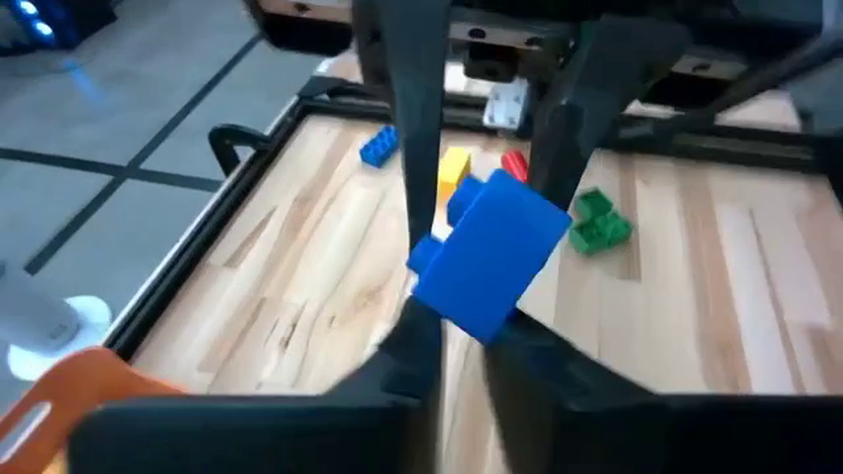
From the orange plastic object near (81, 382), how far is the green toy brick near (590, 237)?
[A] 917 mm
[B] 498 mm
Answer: B
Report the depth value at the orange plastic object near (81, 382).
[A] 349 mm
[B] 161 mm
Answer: A
